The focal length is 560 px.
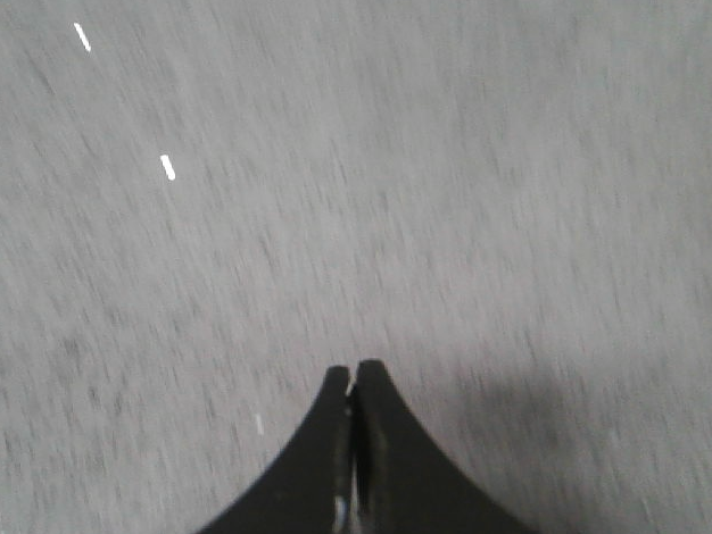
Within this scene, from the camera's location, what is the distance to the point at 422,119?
1.069ft

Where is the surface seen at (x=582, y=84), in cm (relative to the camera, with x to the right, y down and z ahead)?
(13.8, -11.1, 34.1)

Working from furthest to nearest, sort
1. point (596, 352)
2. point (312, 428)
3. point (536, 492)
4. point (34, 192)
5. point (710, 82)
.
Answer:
1. point (710, 82)
2. point (34, 192)
3. point (596, 352)
4. point (536, 492)
5. point (312, 428)

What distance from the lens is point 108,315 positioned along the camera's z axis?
26.9 centimetres

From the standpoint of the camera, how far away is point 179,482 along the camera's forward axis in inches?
9.47

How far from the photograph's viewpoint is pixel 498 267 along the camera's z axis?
0.288 metres

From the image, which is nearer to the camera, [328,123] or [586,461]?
[586,461]

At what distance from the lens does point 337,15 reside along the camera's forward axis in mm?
354

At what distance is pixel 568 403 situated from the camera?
26.1 centimetres

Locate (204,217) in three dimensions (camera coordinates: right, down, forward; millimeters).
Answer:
(-79, -26, 293)

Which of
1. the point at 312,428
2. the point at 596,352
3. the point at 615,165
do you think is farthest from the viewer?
the point at 615,165

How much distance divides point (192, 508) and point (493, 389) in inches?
5.54

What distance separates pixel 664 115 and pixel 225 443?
305mm

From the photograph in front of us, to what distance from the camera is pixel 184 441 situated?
0.247m

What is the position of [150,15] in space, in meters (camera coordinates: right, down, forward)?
(-0.127, -0.156, 0.347)

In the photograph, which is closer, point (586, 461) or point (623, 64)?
point (586, 461)

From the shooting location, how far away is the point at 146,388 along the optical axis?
256 mm

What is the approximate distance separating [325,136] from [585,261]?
0.155 metres

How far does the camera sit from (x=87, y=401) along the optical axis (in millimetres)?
253

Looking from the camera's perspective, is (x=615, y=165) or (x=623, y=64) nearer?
(x=615, y=165)

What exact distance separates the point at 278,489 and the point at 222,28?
33.2cm

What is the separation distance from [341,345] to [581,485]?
0.396 feet

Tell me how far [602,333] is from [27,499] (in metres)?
0.267
